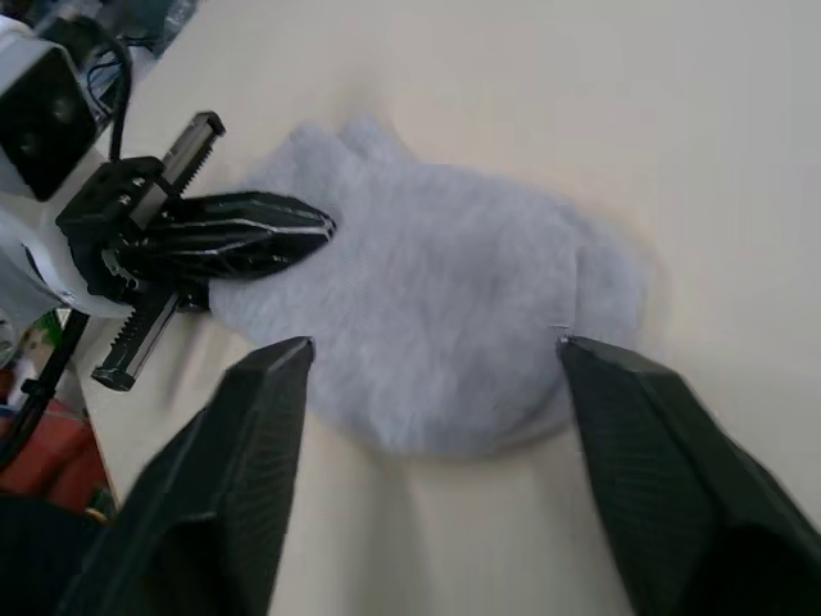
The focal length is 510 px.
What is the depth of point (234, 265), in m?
0.19
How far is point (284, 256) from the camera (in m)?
0.18
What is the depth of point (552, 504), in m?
0.10
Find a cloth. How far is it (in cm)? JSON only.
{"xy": [452, 279], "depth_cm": 13.1}
